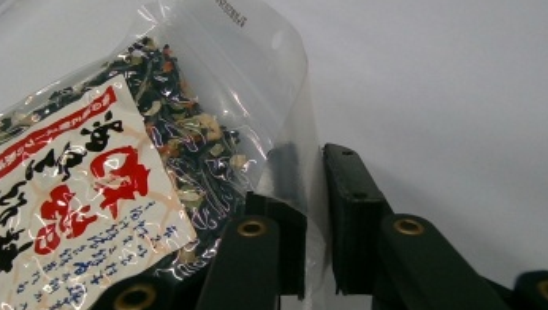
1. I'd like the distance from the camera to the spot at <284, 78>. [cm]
16.1
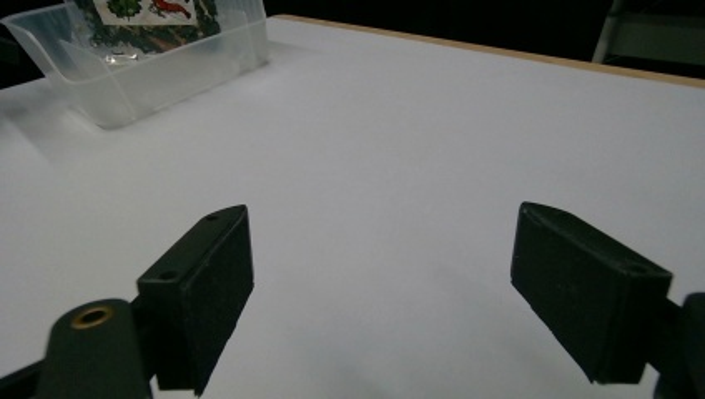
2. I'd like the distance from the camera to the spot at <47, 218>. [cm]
25.3
